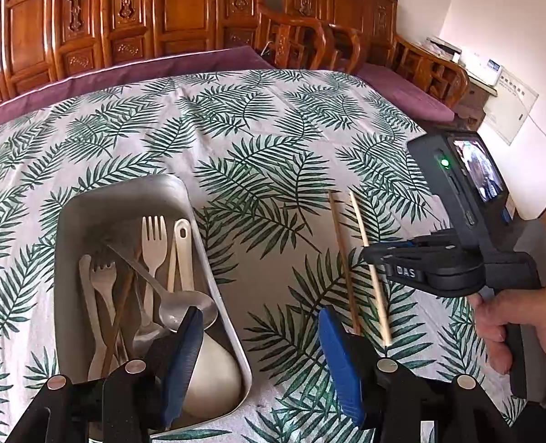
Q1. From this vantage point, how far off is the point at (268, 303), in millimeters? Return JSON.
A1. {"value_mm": 234}

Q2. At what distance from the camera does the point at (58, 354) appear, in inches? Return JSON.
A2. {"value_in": 4.8}

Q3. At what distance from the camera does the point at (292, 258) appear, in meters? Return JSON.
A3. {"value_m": 0.268}

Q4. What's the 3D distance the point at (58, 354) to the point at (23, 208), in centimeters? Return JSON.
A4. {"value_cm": 24.5}

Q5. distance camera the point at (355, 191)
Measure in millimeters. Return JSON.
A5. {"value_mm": 353}

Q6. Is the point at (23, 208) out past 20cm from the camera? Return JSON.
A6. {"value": true}

